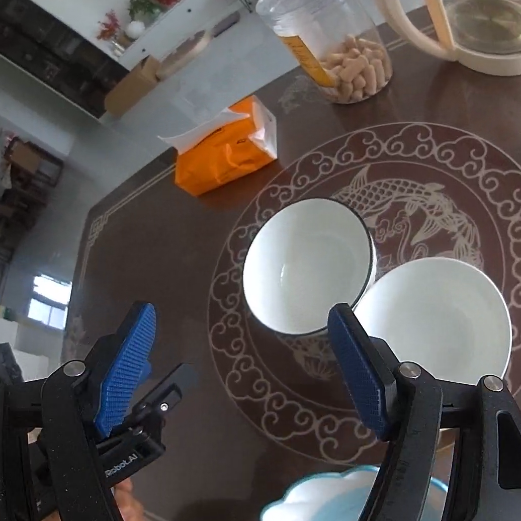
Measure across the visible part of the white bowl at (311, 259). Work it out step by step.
Actual span ≈ 11.4 cm
Edge pixels: (251, 311), (362, 220)
Apparent span = √((362 - 251)² + (311 - 220)²) = 144 px
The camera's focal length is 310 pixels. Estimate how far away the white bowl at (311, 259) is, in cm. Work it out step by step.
Distance from the camera = focal length × actual span / apparent span = 310 × 11.4 / 144 = 24.5 cm
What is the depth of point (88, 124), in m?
3.668
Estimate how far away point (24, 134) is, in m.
3.449
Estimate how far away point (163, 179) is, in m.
0.564
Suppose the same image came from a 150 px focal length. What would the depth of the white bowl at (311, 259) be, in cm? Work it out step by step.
Distance from the camera = focal length × actual span / apparent span = 150 × 11.4 / 144 = 11.9 cm
